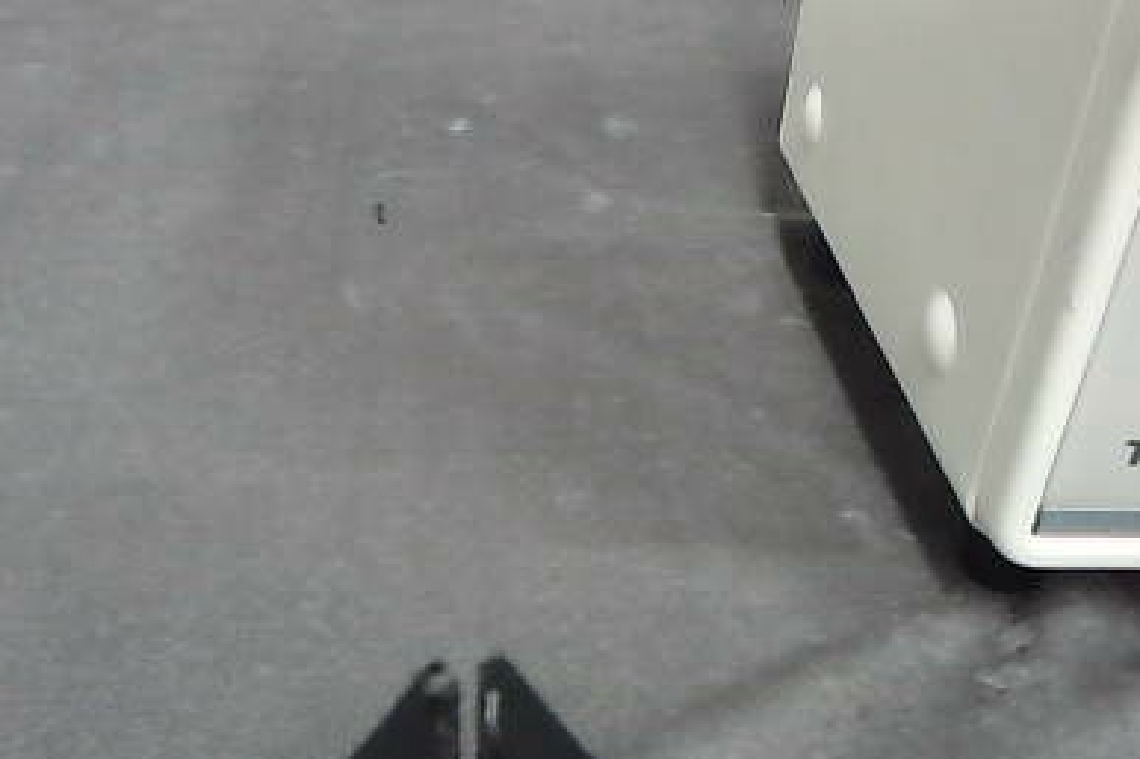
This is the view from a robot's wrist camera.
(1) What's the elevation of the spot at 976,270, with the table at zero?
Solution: 7.2 cm.
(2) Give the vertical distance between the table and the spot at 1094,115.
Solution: 11.7 cm.
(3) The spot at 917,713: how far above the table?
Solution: 0.0 cm.
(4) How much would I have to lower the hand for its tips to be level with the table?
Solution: 11.0 cm.
